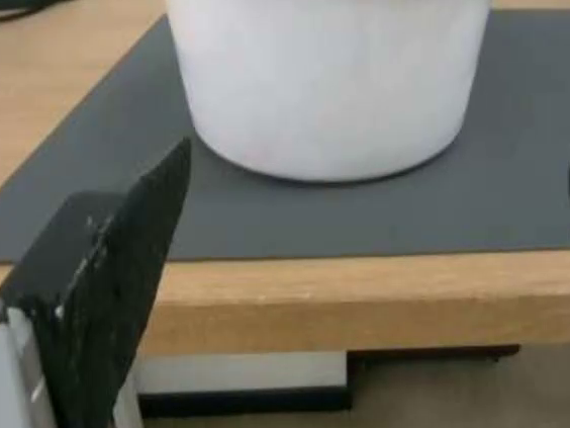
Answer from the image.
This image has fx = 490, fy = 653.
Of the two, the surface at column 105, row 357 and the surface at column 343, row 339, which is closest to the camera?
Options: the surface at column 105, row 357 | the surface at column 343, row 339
the surface at column 105, row 357
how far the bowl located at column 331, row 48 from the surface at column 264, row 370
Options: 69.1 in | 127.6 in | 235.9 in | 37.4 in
37.4 in
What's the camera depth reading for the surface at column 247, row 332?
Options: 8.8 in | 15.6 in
8.8 in
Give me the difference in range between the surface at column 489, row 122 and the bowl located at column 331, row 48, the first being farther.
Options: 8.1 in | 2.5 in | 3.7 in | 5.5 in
3.7 in
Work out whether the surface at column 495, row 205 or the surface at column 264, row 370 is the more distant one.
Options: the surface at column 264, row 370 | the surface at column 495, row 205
the surface at column 264, row 370
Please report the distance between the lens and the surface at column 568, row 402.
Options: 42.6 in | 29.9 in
42.6 in
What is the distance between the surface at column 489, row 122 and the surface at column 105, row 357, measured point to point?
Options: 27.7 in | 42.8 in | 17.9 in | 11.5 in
11.5 in
